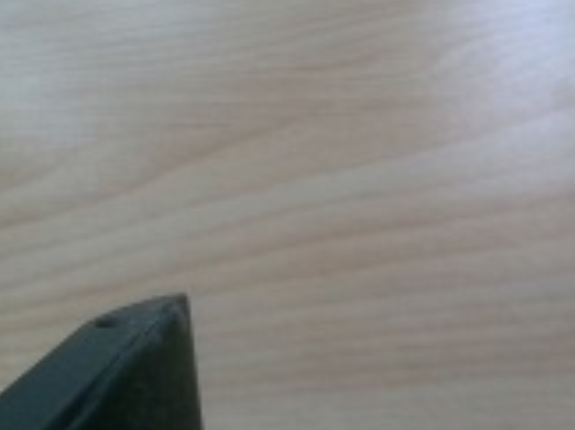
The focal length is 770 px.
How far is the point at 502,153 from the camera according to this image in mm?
180

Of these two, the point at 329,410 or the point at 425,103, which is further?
the point at 425,103

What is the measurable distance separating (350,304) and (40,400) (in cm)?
9.2

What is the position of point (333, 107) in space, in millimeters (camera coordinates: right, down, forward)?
(13, -28, 208)

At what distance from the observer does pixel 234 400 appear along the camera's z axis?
15.3cm

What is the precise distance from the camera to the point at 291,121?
0.684 ft

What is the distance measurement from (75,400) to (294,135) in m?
0.14

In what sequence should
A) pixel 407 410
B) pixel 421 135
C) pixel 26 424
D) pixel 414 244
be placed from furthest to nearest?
pixel 421 135 → pixel 414 244 → pixel 407 410 → pixel 26 424

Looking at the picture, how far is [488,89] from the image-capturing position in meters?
0.20

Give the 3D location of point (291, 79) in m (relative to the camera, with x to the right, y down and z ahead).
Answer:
(0.002, -0.037, 0.221)

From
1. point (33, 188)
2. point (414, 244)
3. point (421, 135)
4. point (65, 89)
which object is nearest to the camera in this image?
point (414, 244)

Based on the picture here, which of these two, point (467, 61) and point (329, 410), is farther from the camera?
point (467, 61)

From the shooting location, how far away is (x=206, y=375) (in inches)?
6.29

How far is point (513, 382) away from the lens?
138mm

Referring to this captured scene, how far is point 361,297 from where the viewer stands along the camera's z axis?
6.38 inches

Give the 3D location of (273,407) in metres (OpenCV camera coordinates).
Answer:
(-0.003, 0.037, 0.150)

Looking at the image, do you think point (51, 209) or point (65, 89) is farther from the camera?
point (65, 89)

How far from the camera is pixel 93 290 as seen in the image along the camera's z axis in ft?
0.60

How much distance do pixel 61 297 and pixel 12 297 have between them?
0.01 m

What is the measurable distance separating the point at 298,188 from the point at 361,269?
3.2cm

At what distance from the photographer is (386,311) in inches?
6.20

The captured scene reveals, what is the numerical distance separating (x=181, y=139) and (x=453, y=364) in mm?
104

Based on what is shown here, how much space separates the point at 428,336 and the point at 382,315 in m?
0.01
